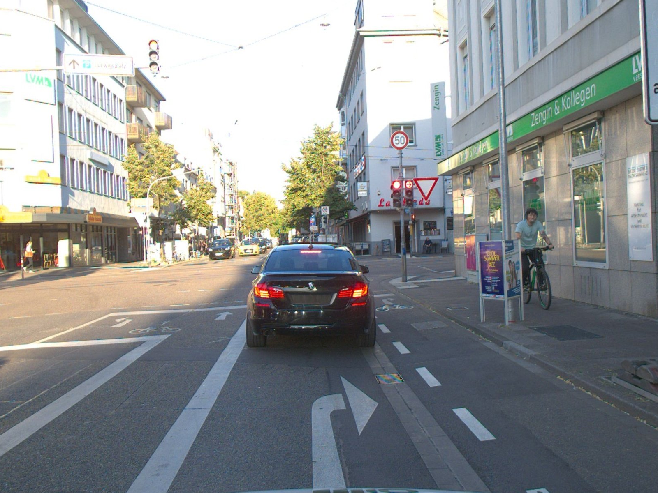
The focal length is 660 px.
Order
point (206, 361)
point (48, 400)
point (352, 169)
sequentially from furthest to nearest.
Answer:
point (352, 169)
point (206, 361)
point (48, 400)

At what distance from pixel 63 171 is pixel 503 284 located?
120ft

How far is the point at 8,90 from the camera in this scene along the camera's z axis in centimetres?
3720

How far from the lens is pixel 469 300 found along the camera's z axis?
1432 cm

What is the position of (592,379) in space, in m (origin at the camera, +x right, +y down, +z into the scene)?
(2.50, 1.21, 6.31)

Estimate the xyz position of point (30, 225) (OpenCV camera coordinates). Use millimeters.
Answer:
(-17747, -1205, 39505)

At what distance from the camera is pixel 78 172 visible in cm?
4339

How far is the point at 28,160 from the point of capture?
37.8 metres

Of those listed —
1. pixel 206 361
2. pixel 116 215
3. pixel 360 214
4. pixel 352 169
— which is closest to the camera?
pixel 206 361

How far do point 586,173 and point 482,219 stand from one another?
6.37m

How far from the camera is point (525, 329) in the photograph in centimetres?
959

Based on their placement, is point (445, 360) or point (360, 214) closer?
point (445, 360)

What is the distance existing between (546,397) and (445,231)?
45006 mm

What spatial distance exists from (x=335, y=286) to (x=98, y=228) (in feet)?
138

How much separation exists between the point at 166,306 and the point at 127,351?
21.3 ft

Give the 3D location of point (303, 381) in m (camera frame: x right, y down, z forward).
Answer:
(-0.28, 1.43, 7.41)

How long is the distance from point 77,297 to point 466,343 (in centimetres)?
1344

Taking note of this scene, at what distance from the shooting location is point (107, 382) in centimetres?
745

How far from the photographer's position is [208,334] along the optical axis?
1113 centimetres

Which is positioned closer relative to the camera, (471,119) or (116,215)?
(471,119)

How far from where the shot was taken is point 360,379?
749 cm

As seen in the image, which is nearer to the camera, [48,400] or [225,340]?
[48,400]

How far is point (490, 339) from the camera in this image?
9473mm
